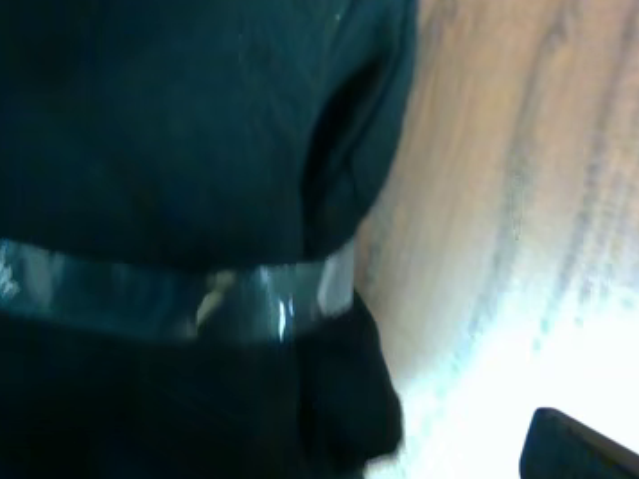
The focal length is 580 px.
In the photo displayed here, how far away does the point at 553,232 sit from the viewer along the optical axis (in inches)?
5.44

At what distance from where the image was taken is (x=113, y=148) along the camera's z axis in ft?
0.31

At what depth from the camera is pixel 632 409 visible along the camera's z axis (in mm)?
141

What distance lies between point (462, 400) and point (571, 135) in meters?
0.06

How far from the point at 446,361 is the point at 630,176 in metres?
0.06

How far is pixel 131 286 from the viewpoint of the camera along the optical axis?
0.325 feet

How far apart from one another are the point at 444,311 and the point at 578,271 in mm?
31

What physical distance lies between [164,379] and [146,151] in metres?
0.04

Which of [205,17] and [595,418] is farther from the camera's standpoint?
[595,418]

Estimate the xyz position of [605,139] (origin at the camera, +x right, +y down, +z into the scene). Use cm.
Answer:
(6.2, -2.2, 13.7)

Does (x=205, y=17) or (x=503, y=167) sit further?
(x=503, y=167)

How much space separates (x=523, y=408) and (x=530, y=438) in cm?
4.2

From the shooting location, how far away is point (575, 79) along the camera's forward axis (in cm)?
13.6

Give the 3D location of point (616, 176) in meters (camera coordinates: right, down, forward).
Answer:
(0.064, -0.014, 0.138)

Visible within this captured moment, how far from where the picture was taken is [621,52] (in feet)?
0.45

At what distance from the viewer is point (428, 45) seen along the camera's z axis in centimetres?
13.4

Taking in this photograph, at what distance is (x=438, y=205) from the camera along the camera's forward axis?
0.449 feet

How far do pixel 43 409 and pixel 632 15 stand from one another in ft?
0.48

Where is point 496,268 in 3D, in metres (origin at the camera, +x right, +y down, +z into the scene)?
(0.039, 0.006, 0.138)

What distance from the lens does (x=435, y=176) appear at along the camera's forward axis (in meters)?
0.14
